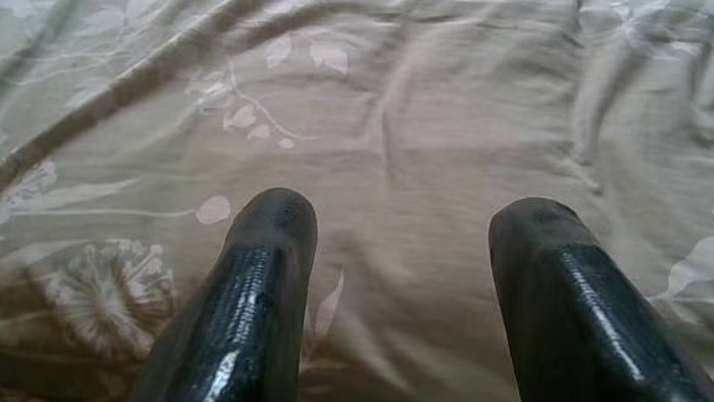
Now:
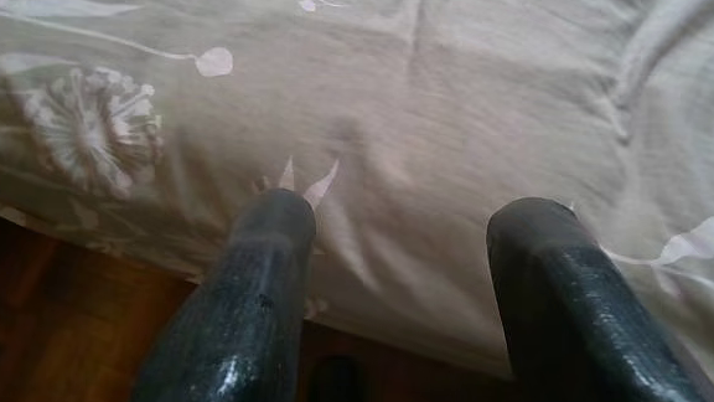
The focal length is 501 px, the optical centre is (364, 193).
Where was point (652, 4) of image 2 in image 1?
[581, 73]
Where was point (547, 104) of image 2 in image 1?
[517, 177]
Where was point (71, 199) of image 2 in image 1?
[96, 370]
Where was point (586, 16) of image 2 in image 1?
[529, 96]
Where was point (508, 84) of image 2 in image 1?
[478, 168]
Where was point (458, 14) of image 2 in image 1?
[418, 121]
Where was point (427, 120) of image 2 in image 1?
[414, 217]
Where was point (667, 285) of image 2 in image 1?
[686, 315]
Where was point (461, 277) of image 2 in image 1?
[486, 355]
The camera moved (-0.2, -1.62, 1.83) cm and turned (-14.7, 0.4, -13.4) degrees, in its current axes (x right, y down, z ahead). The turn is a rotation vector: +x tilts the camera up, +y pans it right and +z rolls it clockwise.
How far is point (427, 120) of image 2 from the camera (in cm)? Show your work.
In image 1: (414, 217)
Lens distortion: small
With the camera's turn undone = (414, 217) rotated by (14.7, -0.4, 13.4) degrees = (420, 99)
Parallax in y = 99 - 120 = -21 px
Pixels from centre = 99 - 193 = -94 px
Depth = (focal length · move down - pixels from centre · move ahead) / parallax = (501 · (-1.62) - (-94) · 1.83) / (-21) = (-811.62 - (-172.02)) / (-21) = -639.6 / (-21) = 30.5 cm
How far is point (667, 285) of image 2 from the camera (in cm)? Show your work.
In image 1: (686, 315)
Lens distortion: small
With the camera's turn undone = (686, 315) rotated by (14.7, -0.4, 13.4) degrees = (646, 252)
Parallax in y = 252 - 285 = -33 px
Pixels from centre = 252 - 193 = 59 px
Depth = (focal length · move down - pixels from centre · move ahead) / parallax = (501 · (-1.62) - 59 · 1.83) / (-33) = (-811.62 - 107.97) / (-33) = -919.59 / (-33) = 27.9 cm
